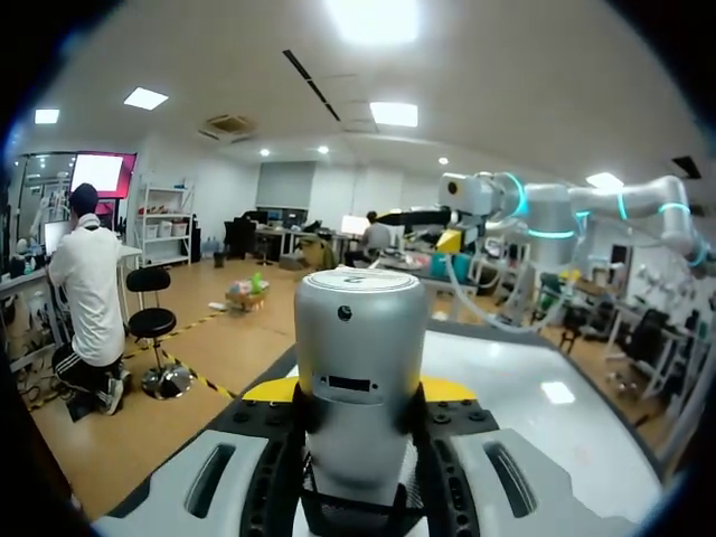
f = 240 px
Along the viewing direction, how far away is the probe at column 358, row 324? about 71 millimeters
Along the viewing direction, how far away is pixel column 526, row 295? about 1830 millimeters
Along the viewing direction, how far away is pixel column 349, row 276? about 89 millimeters
Along the viewing direction, how far away is pixel column 218, row 279? about 3206 millimeters
